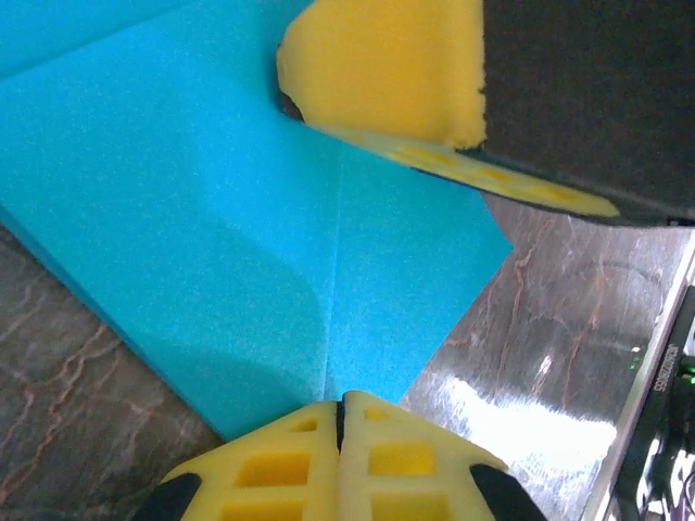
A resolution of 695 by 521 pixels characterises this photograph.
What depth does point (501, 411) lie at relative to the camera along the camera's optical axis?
0.148 m

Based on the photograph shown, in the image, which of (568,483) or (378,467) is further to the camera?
(568,483)

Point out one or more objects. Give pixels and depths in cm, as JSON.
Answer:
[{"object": "paper", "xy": [218, 217], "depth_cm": 7.5}]

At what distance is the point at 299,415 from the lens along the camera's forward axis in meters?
0.081

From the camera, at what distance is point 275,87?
81 mm

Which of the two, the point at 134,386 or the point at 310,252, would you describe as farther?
the point at 310,252

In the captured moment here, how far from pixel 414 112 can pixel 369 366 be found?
0.062 meters

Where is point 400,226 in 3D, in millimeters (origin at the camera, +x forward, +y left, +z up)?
(107, -15, 9)

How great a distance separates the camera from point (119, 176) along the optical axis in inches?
2.50

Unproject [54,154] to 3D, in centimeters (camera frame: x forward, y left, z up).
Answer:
(5.8, 3.9, 1.5)

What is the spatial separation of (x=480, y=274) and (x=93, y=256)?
0.106 m

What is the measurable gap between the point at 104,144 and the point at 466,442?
2.85 inches

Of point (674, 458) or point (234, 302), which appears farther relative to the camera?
point (674, 458)

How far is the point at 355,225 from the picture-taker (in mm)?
97

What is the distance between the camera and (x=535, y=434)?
16.9 cm

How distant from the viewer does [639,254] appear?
247 millimetres

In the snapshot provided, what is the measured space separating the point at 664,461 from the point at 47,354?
0.334m

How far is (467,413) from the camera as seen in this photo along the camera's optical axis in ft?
0.439
